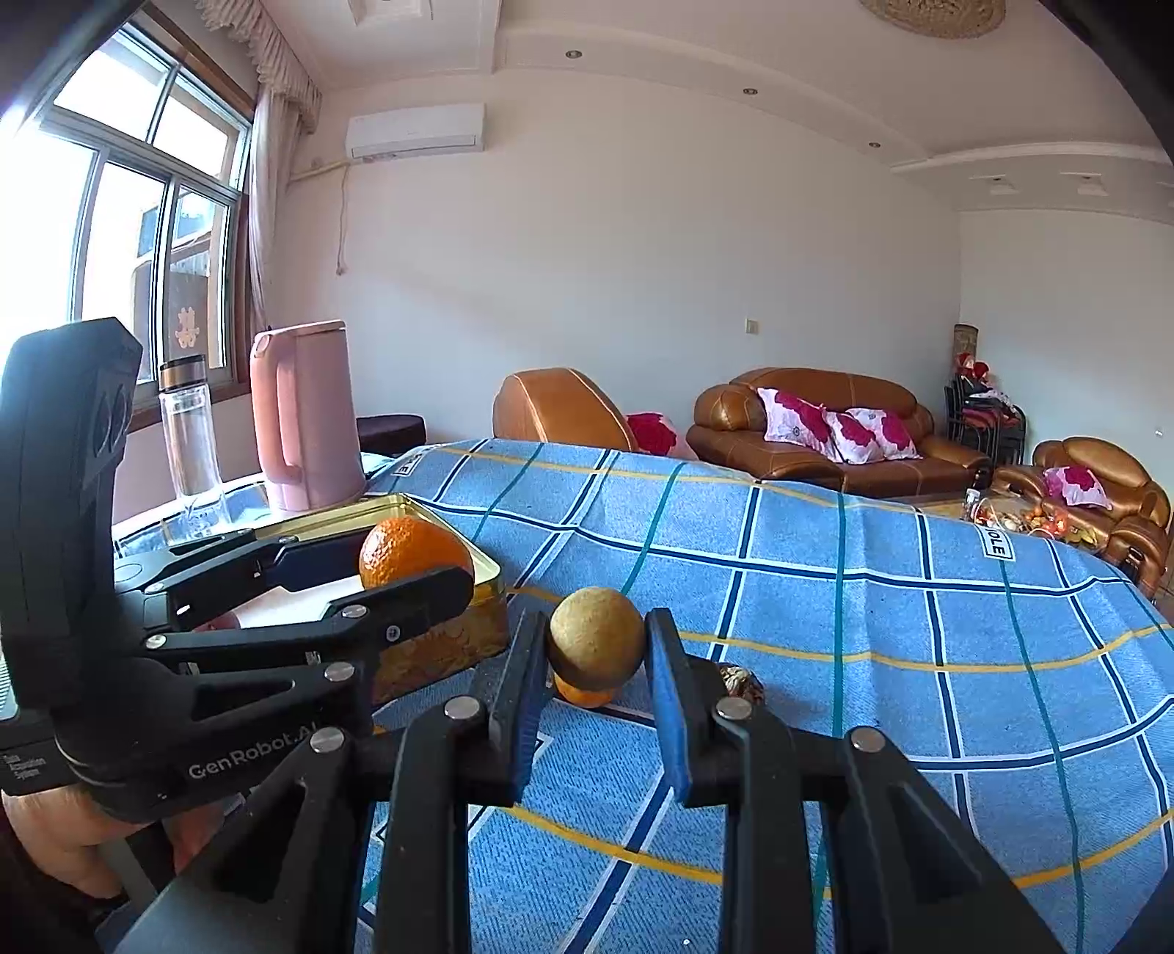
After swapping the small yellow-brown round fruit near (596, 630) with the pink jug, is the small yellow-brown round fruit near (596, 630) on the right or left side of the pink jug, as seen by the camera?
left
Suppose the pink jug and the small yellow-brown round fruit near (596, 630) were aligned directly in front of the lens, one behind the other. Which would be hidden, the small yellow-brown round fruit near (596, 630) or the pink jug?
the pink jug
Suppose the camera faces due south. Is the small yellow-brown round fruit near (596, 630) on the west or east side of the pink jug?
west
